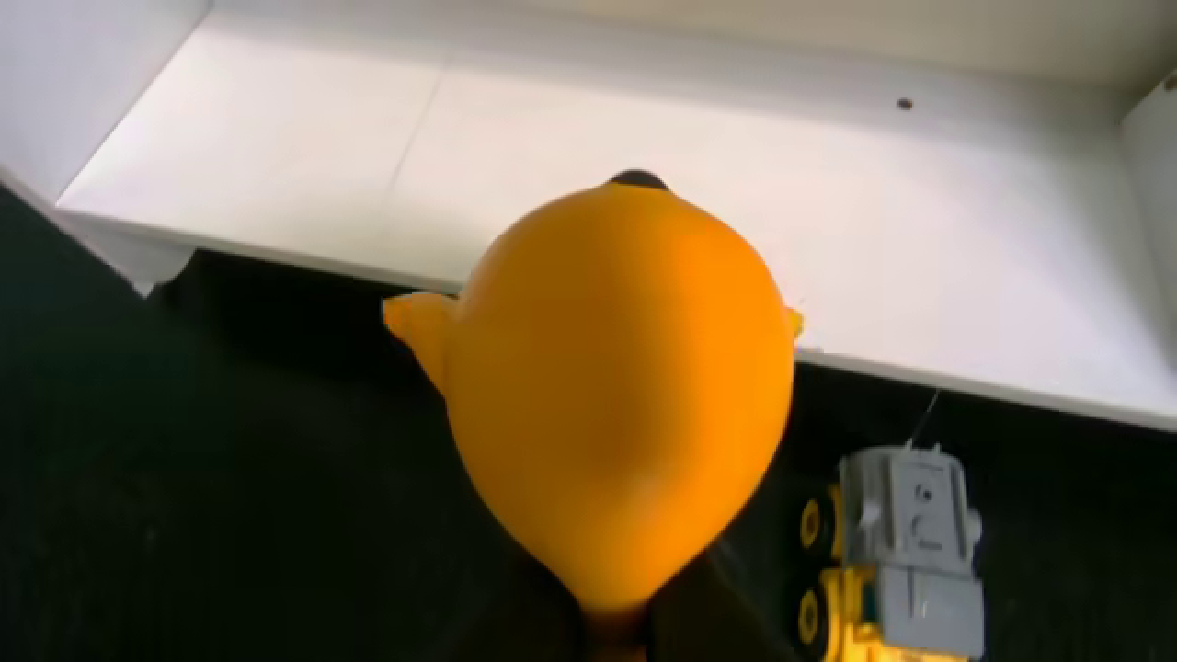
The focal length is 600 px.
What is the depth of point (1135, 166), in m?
0.29
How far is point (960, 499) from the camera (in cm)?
24.0
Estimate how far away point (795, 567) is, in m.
0.29
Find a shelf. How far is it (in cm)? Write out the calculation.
Position in the image: (550, 166)
Opposite edges: (153, 82), (1149, 267)
Size in the image = sqrt((1149 - 153)**2 + (267 - 82)**2) = 1013 px
Actual size ~ 51.9 cm
Distance = focal length * actual size / size in the image = 600 * 51.9 / 1013 = 30.7 cm
